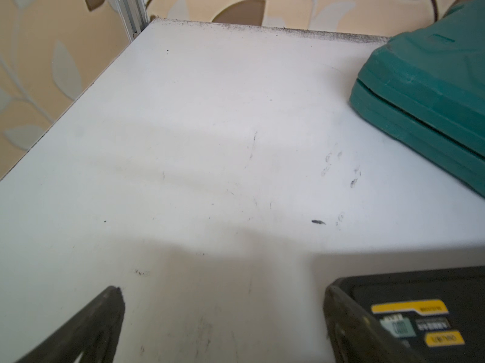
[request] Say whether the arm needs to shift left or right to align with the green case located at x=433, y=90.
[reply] right
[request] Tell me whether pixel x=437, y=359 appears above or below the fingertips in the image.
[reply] below
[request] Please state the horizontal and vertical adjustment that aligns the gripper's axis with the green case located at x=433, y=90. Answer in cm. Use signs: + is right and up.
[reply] (16.2, 7.6)
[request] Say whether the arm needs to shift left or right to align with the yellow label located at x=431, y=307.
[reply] right
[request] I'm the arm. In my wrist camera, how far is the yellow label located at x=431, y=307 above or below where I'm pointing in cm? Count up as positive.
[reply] -1.4
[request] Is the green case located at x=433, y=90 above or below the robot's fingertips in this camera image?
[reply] above
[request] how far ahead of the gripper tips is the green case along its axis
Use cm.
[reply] 10.7
